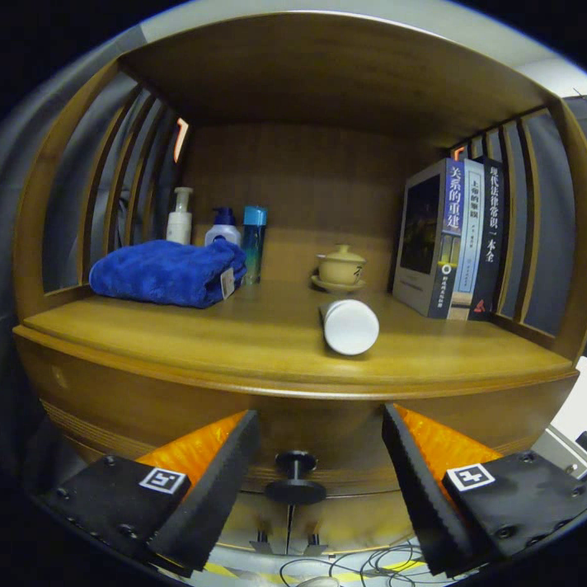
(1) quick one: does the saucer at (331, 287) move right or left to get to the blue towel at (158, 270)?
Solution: left
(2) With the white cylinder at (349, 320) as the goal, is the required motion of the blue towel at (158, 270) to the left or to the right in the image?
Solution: right
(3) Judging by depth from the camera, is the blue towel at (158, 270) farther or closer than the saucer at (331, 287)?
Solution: closer
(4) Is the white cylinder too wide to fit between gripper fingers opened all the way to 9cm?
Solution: No.
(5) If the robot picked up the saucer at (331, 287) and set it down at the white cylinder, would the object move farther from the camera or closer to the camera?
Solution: closer
